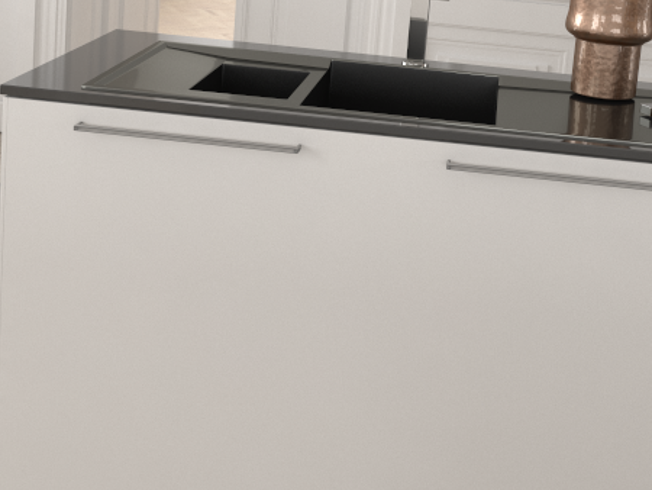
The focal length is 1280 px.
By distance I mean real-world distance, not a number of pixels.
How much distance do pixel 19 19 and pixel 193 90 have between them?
10.1ft

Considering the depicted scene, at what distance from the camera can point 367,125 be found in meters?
2.08

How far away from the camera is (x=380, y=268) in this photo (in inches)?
85.0

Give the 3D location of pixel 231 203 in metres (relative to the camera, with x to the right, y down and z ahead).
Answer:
(-0.16, -0.07, 2.16)

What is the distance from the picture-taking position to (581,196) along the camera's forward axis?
207cm

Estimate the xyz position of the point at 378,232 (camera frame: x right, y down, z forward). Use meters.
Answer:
(0.09, -0.02, 2.14)

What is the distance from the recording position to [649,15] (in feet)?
7.74

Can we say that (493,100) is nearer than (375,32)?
Yes

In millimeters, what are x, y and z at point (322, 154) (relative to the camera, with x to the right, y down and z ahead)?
(-6, -149, 2110)

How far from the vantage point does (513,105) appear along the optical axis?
2334 millimetres

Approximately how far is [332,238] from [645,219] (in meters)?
0.51

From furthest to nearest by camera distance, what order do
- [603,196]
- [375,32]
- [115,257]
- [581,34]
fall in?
[375,32] → [581,34] → [115,257] → [603,196]

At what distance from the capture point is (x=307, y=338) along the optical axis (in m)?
2.21

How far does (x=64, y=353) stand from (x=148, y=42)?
26.9 inches

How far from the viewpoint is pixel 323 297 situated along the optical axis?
2187 millimetres

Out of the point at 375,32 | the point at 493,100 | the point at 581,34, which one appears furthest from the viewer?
the point at 375,32

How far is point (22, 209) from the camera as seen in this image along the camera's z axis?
2214 millimetres

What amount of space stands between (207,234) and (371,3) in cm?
293

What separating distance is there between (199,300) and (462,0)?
9.61 feet

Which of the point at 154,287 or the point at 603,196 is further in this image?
the point at 154,287

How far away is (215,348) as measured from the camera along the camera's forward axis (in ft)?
7.36

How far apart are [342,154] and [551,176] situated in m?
0.34

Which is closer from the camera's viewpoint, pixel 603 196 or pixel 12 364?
pixel 603 196
